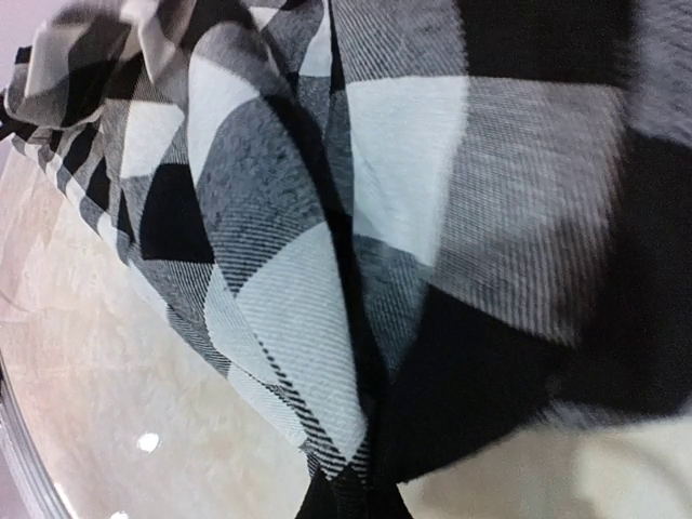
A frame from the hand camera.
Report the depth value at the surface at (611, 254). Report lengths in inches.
2.9
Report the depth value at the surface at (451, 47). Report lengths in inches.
3.3
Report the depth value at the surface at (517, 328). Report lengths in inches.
3.3
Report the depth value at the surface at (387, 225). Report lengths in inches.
3.8
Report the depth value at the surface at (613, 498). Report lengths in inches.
3.2
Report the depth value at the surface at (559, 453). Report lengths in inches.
3.7
